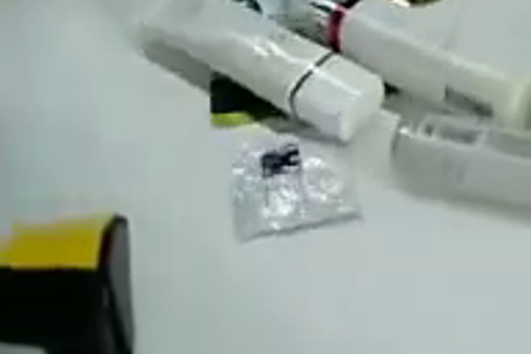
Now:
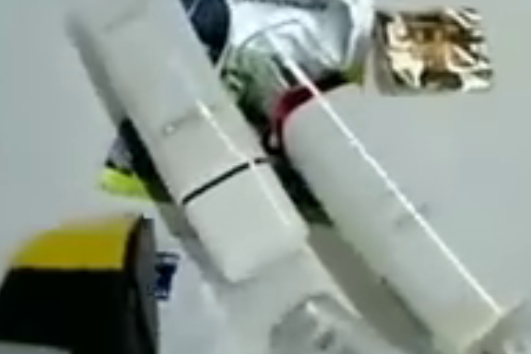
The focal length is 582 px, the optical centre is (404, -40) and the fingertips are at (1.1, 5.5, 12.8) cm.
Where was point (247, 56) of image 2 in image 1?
[287, 6]
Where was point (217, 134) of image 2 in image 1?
[286, 58]
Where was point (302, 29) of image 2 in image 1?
out of view
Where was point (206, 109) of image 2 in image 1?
[273, 44]
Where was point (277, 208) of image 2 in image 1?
[358, 74]
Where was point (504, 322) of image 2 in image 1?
out of view
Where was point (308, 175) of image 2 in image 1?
[367, 55]
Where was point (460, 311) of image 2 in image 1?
[504, 90]
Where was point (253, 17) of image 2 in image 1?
out of view
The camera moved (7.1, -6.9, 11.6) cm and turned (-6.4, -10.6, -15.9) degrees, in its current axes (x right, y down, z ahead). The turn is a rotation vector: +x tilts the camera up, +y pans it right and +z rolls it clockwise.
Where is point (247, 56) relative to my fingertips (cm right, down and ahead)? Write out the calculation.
Same point in image 1: (287, 6)
Lens distortion: small
Corrected for the turn = (287, 6) rotated by (6.4, 10.6, 15.9) degrees = (396, -77)
Disparity in x = 396 - 247 = 149 px
Pixels from centre = 396 - 404 = -8 px
Depth = (focal length * move right - pixels from centre * move ahead) / disparity = (582 * 7.1 - (-8) * 11.6) / 149 = (4132.2 - (-92.8)) / 149 = 4225 / 149 = 28.4 cm
Right of the camera: about -7.9 cm
Down from the camera: about 4.9 cm
Offset = (right, down, depth) - fingertips = (-7.9, 4.9, 28.4) - (1.1, 5.5, 12.8) = (-9.0, -0.6, 15.6) cm
Between the fingers? no
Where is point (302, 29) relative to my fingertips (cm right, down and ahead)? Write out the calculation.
Same point in image 1: out of view, so can't triangulate
Depth by eye: about 30.6 cm
Right of the camera = (x - centre x) * depth / focal length = (302 - 404) * 30.6 / 582 = -5.4 cm
Down from the camera = (y - centre y) * depth / focal length = (29 - (-40)) * 30.6 / 582 = 3.6 cm
Offset = (right, down, depth) - fingertips = (-5.4, 3.6, 30.6) - (1.1, 5.5, 12.8) = (-6.5, -1.9, 17.8) cm
Between the fingers? no
